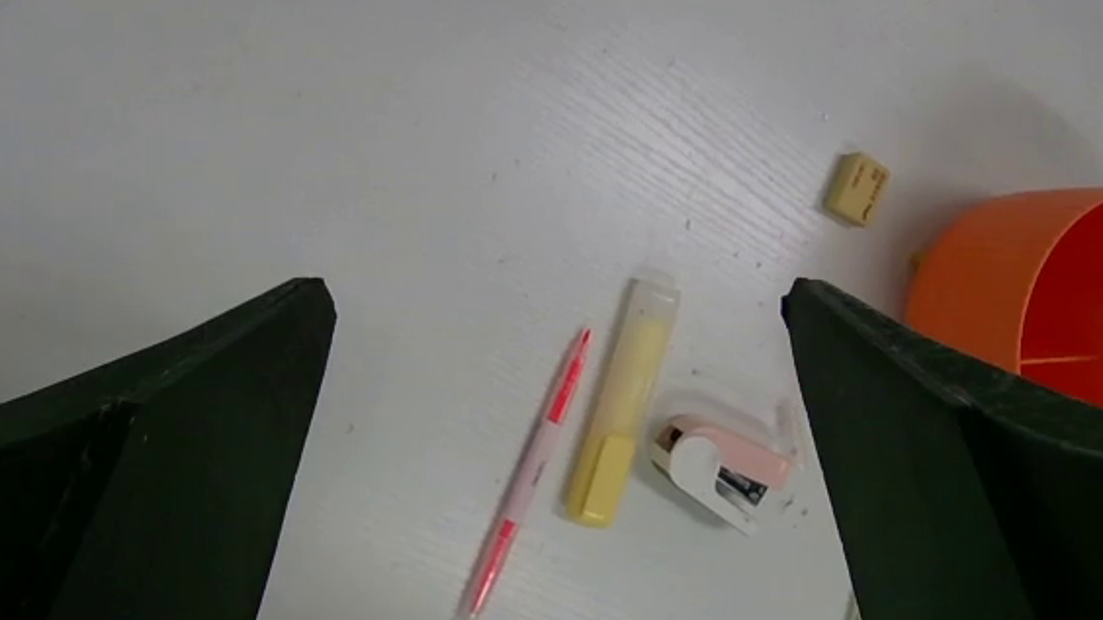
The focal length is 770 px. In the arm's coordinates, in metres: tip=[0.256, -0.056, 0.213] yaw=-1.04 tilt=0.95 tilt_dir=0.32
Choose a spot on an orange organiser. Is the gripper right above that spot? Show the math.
Orange organiser: at (1072, 288)
Going straight down, the gripper lands at: (453, 261)
Gap right in the image: about 0.280 m
Gap up in the image: about -0.016 m
Image right, in the arm's axes = (cos(yaw), sin(yaw)) = (cos(-1.04), sin(-1.04)) = (0.506, -0.862)
Image up, in the arm's axes = (-sin(yaw), cos(yaw)) = (0.862, 0.506)
Move = gap right * image right + gap up * image up = 0.280 * (0.506, -0.862) + (-0.016) * (0.862, 0.506) = (0.128, -0.249) m
Goal = tip + move = (0.256, -0.056) + (0.128, -0.249) = (0.384, -0.305) m
Length of the move = sqrt(0.128^2 + (-0.249)^2) = 0.280 m
Lined up (within 0.02 m)? 0.280 >= 0.02, so no
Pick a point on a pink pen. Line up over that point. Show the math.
Pink pen: at (540, 444)
Going straight down, the gripper lands at: (453, 261)
Gap right in the image: about 0.039 m
Gap up in the image: about -0.086 m
Image right, in the arm's axes = (cos(yaw), sin(yaw)) = (cos(-1.04), sin(-1.04)) = (0.506, -0.862)
Image up, in the arm's axes = (-sin(yaw), cos(yaw)) = (0.862, 0.506)
Move = gap right * image right + gap up * image up = 0.039 * (0.506, -0.862) + (-0.086) * (0.862, 0.506) = (-0.054, -0.077) m
Goal = tip + move = (0.256, -0.056) + (-0.054, -0.077) = (0.202, -0.133) m
Length of the move = sqrt((-0.054)^2 + (-0.077)^2) = 0.094 m
Lined up before the move (within 0.02 m)? 0.094 >= 0.02, so no
